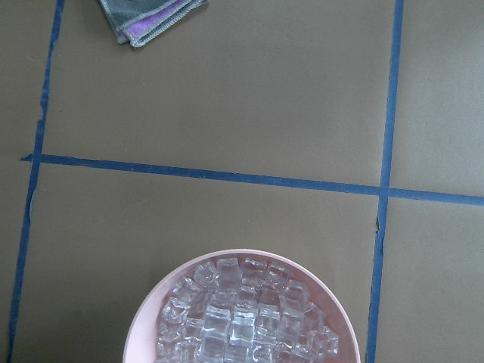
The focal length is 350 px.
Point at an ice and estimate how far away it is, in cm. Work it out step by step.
Location: (206, 276)
Opposite edges: (193, 275), (218, 275)
Span in pixels = 218 - 193 = 25 px
True span ≈ 2.3 cm
Distance = focal length · true span / span in pixels = 350 · 2.3 / 25 = 32.2 cm
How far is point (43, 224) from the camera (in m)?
0.41
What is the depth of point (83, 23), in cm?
41.8
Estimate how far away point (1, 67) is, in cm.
41.8
